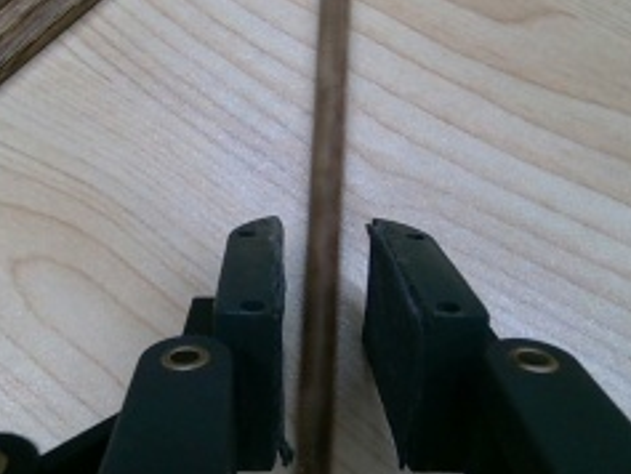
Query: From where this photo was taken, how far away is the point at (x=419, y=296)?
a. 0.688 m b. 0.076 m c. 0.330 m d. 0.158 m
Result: b
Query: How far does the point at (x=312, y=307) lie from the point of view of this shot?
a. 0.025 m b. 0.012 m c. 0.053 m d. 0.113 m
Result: d
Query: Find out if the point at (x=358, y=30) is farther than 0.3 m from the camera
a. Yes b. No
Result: b
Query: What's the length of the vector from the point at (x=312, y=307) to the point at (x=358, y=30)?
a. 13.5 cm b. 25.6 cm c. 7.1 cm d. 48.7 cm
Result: c
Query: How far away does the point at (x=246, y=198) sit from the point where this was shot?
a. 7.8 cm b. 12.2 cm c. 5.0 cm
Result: b
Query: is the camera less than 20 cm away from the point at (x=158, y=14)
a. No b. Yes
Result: b
